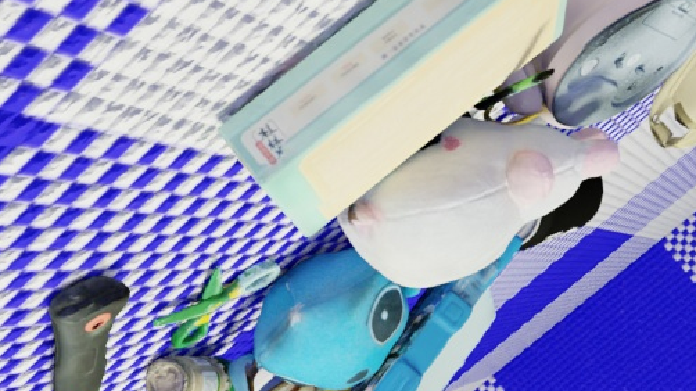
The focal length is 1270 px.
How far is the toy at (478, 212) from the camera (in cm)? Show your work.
Edge pixels: (394, 282), (594, 128)
Real span ≈ 15.8 cm
Apparent span = √((594 − 394)² + (282 − 128)²) = 252 px
Depth = focal length × real span ÷ apparent span = 1270 × 15.8 ÷ 252 = 79.6 cm
